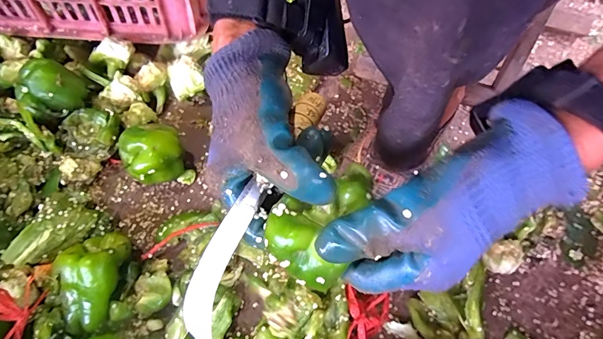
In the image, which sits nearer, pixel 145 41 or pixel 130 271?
pixel 130 271

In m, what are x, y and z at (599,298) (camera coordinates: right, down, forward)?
(0.319, 0.140, 0.434)

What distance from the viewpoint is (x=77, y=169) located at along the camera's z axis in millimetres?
448

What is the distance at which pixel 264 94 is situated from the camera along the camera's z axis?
25.4 cm

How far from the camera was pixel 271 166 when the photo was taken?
0.237 metres

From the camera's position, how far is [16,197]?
43.8cm

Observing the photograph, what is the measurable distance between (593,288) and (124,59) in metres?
0.621

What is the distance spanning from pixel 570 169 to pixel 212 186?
0.675 ft

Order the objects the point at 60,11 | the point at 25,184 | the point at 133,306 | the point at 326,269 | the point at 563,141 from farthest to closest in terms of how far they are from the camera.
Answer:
the point at 60,11 > the point at 25,184 > the point at 133,306 > the point at 326,269 > the point at 563,141

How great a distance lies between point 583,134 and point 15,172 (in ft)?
1.830

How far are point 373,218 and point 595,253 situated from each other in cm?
37.9

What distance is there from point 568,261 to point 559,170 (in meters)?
0.313

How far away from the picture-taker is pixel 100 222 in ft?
1.450

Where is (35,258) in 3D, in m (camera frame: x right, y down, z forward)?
(-0.289, 0.096, 0.392)

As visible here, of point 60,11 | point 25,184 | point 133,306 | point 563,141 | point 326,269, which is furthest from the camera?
point 60,11

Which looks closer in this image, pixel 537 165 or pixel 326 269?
pixel 537 165

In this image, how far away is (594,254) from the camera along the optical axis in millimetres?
454

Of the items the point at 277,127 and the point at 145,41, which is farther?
the point at 145,41

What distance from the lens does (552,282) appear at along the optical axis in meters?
0.439

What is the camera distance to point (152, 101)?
1.724 feet

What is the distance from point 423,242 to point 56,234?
0.395m

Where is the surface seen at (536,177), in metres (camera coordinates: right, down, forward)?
(0.119, 0.005, 0.207)

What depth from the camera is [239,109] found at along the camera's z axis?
249mm
